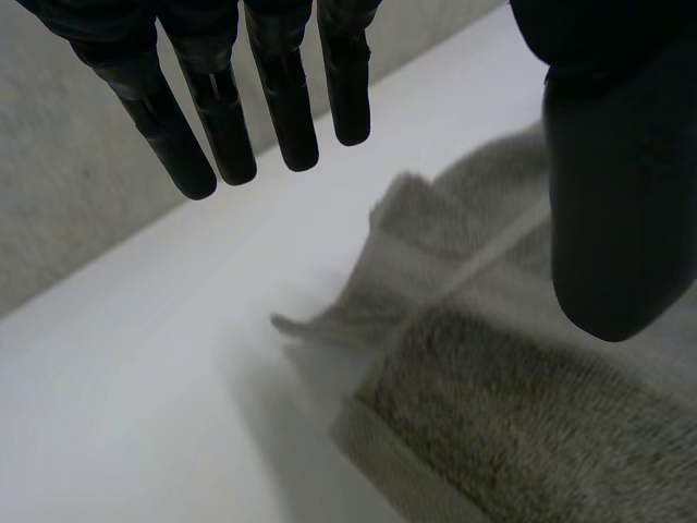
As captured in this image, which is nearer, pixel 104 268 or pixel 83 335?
pixel 83 335

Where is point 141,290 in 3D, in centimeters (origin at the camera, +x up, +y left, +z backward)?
(-2.7, 22.1, -45.1)

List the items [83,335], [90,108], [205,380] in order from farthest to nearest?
[90,108] > [83,335] > [205,380]

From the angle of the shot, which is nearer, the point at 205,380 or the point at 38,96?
the point at 205,380

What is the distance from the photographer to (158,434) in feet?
0.928

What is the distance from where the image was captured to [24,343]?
455 mm

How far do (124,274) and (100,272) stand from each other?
2.25 inches

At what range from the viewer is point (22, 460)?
0.315 m

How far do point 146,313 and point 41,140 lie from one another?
0.958 feet

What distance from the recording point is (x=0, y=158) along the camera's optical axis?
0.506 meters

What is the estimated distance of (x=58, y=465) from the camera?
0.295m

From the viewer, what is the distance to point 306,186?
494 millimetres

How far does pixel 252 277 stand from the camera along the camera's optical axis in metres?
0.389

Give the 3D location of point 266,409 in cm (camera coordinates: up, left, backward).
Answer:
(-9.2, 5.3, -27.2)

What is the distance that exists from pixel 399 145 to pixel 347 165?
0.204 ft

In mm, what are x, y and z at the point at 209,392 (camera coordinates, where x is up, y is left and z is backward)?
(-89, 98, -297)

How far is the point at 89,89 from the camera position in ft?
1.741

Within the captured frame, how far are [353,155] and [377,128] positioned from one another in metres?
0.068

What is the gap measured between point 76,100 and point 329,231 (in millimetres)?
388

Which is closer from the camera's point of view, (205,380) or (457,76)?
(205,380)

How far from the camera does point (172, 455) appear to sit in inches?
10.52

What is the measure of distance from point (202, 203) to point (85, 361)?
0.873 ft

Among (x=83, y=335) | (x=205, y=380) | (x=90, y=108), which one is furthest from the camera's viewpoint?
(x=90, y=108)
